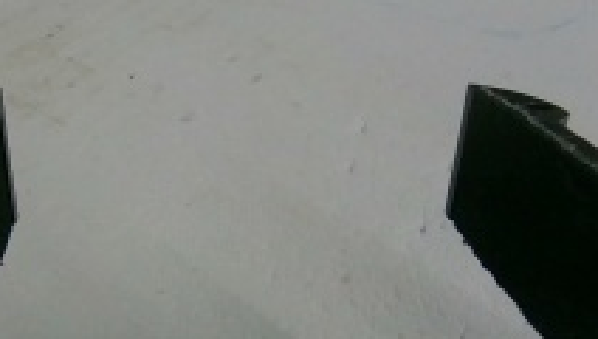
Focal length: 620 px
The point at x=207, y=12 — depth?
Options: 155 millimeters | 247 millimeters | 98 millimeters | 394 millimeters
247 millimeters
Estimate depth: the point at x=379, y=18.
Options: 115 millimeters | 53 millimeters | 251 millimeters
251 millimeters
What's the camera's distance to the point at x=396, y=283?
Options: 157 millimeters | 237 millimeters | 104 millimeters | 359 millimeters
157 millimeters
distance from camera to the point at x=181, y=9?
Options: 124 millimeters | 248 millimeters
248 millimeters
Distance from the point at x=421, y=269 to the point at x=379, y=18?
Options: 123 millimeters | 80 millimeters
123 millimeters
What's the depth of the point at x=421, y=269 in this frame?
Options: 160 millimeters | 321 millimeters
160 millimeters
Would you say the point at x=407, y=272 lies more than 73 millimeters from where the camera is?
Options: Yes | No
Yes
